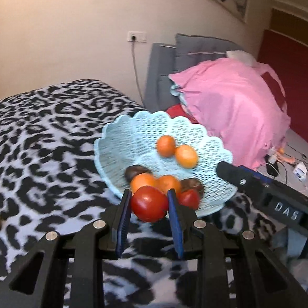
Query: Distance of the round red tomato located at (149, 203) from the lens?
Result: roughly 10.8 centimeters
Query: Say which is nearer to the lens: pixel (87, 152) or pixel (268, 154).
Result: pixel (87, 152)
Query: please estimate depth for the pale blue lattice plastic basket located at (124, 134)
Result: roughly 27.8 centimeters
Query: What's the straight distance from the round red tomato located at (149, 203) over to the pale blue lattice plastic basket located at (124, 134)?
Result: roughly 19.0 centimeters
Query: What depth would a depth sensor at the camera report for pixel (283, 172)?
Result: roughly 86.1 centimeters
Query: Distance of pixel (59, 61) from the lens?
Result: roughly 87.1 centimeters
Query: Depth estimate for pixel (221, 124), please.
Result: roughly 97.8 centimeters
